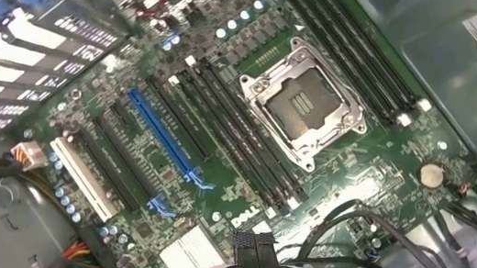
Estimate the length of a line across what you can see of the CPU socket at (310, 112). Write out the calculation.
Actual size ≈ 8.3 cm
Opposite edges: (275, 64), (333, 142)
Apparent size = √((333 - 275)² + (142 - 64)²) = 97 px
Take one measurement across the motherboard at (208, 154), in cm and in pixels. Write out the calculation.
Actual size ≈ 31.0 cm
Opposite edges: (95, 234), (379, 34)
Apparent size = √((379 - 95)² + (234 - 34)²) = 347 px
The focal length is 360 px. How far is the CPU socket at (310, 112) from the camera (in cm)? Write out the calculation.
Distance = focal length × actual size / apparent size = 360 × 8.3 / 97 = 30.8 cm
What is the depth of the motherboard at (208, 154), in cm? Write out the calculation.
Distance = focal length × actual size / apparent size = 360 × 31.0 / 347 = 32.2 cm
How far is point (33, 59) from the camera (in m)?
0.262
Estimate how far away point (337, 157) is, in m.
0.314
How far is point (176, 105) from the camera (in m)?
0.326
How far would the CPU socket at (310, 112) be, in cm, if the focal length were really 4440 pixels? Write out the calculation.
Distance = focal length × actual size / apparent size = 4440 × 8.3 / 97 = 379.9 cm
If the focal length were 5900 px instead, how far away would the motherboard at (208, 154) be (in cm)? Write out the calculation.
Distance = focal length × actual size / apparent size = 5900 × 31.0 / 347 = 527.1 cm
